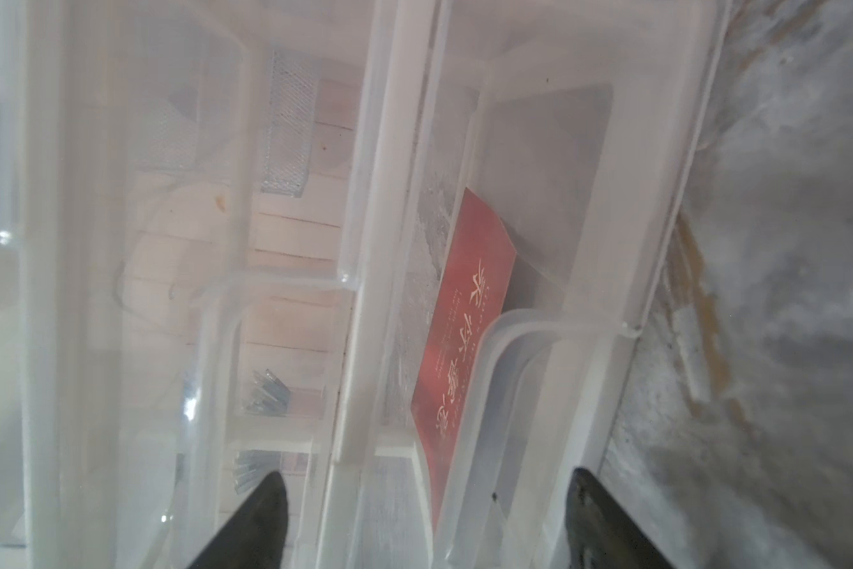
- Is the lowest drawer at (664, 206) positioned less than 4 centimeters from the arm's fingertips? Yes or no?
- No
